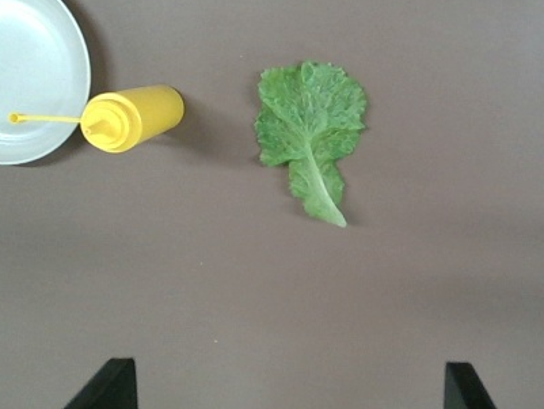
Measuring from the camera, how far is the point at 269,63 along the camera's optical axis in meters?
0.54

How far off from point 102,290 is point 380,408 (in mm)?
357

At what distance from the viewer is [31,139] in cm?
57.4

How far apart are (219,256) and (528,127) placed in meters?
0.36

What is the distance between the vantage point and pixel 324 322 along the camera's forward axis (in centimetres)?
61.1

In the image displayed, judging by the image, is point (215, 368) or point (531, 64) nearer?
point (531, 64)

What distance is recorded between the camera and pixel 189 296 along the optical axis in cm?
62.0

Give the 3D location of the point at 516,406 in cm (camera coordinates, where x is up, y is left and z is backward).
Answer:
(-24.6, -29.5, -61.4)

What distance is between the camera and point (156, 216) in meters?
0.60

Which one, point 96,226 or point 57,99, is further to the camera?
point 96,226

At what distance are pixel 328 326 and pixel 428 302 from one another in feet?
0.39

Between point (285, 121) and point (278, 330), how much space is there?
0.808 feet

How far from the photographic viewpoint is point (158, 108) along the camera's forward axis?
0.48 metres

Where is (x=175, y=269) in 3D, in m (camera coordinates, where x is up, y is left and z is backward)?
(-0.073, 0.107, -0.612)

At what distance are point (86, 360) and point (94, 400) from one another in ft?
1.87

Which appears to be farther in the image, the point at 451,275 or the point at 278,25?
the point at 451,275

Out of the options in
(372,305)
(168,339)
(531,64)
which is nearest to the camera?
(531,64)

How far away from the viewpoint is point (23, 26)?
1.810 feet

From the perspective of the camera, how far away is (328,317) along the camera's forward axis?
1.995 ft

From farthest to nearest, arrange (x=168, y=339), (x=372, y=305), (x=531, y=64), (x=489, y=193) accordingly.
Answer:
(x=168, y=339) > (x=372, y=305) > (x=489, y=193) > (x=531, y=64)

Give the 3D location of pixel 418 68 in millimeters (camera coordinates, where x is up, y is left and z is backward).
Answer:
(140, -151, -524)

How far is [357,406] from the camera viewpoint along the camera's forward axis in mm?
635

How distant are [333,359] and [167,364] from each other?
0.20 meters
